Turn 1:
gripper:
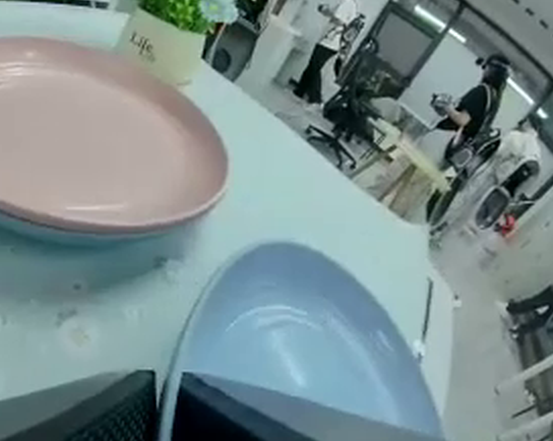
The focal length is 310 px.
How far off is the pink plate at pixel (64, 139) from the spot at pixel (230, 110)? about 297mm
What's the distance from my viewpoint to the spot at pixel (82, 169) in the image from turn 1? about 194mm
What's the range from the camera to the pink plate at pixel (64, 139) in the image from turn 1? about 200mm
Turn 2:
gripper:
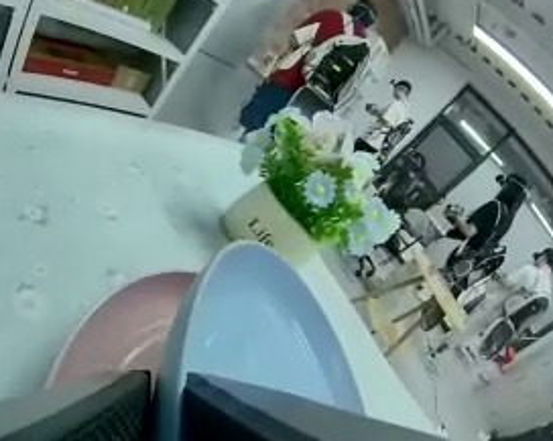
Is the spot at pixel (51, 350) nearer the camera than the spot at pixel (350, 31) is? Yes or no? yes
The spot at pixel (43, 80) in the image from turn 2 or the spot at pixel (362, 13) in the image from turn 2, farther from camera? the spot at pixel (362, 13) in the image from turn 2
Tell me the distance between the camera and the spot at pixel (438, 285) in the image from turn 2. about 1865mm
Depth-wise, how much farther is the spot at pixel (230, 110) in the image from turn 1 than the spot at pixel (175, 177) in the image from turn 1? about 211mm
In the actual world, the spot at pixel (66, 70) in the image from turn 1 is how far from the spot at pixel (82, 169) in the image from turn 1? about 143mm
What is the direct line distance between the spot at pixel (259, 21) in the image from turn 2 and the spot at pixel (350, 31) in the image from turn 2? about 618mm
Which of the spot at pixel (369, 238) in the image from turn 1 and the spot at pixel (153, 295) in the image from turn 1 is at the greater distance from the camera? the spot at pixel (369, 238) in the image from turn 1
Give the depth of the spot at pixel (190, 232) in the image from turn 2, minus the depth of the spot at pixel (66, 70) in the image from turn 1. 97mm
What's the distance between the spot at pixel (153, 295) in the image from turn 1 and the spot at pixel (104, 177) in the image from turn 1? about 99mm
